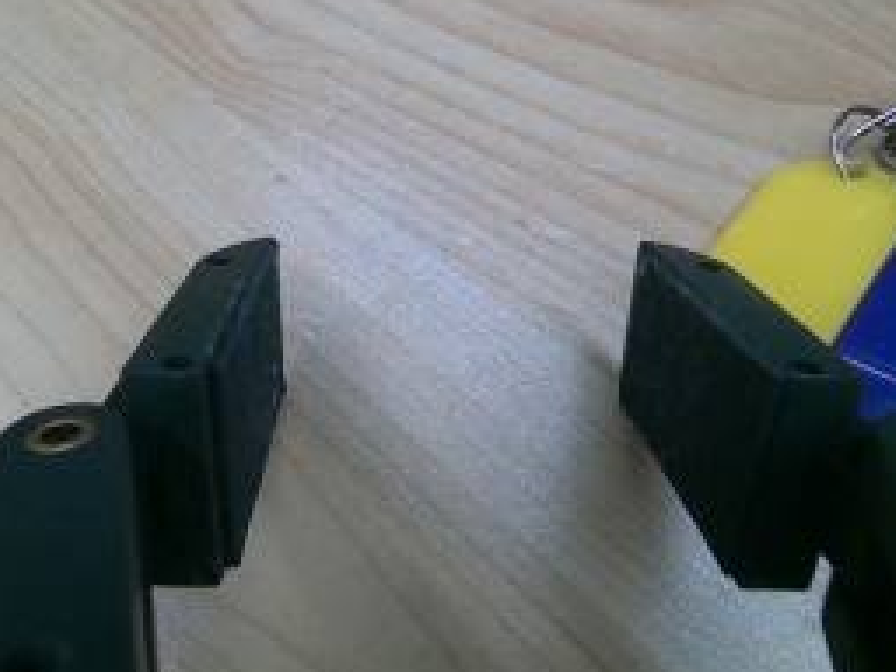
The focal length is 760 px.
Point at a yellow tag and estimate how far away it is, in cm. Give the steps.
Location: (810, 232)
Endpoints: (760, 184), (877, 272)
Apparent span = sqrt((877 - 760)^2 + (272 - 184)^2) = 146 px
Actual span ≈ 2.2 cm
Depth = focal length * actual span / apparent span = 760 * 2.2 / 146 = 11.5 cm
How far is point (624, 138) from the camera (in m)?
0.131
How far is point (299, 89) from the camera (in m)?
0.136
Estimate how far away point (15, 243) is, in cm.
12.1
